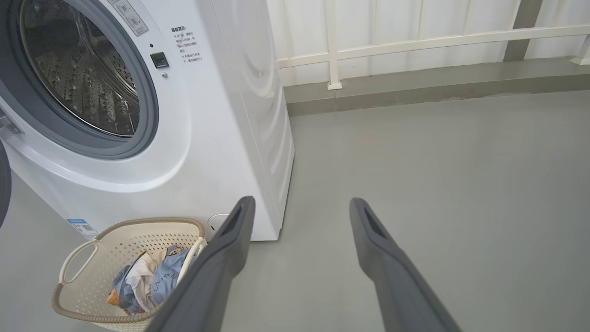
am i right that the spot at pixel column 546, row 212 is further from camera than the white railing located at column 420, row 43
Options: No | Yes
No
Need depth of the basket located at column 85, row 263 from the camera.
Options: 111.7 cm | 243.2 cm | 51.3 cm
51.3 cm
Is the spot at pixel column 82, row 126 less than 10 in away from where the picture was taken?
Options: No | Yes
No
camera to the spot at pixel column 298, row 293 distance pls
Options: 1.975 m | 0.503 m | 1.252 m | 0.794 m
0.503 m
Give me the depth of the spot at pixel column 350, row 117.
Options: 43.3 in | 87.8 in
43.3 in
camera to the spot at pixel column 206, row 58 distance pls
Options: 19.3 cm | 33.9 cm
33.9 cm
